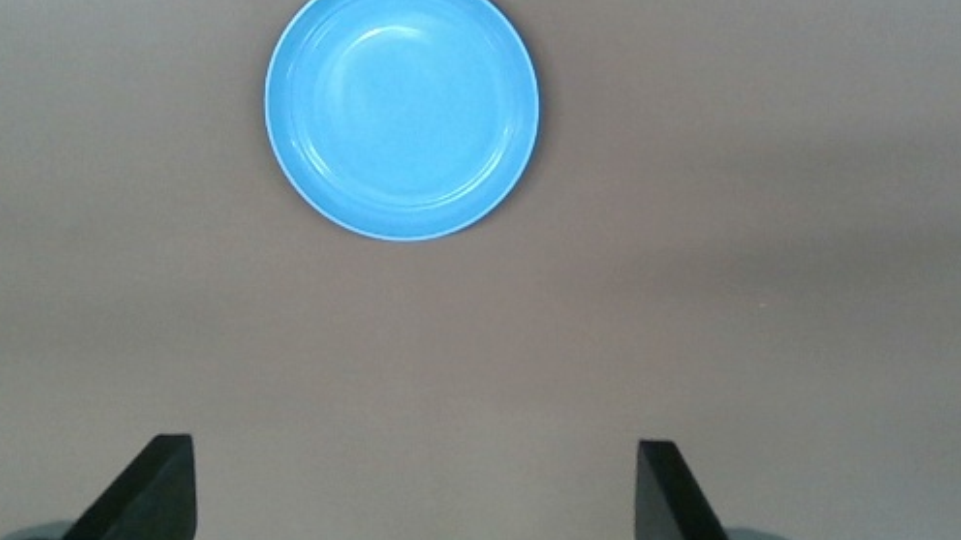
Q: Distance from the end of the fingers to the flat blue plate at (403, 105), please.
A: roughly 0.419 metres
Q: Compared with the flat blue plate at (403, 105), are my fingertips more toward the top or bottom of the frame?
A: bottom
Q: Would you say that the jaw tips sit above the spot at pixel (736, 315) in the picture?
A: no
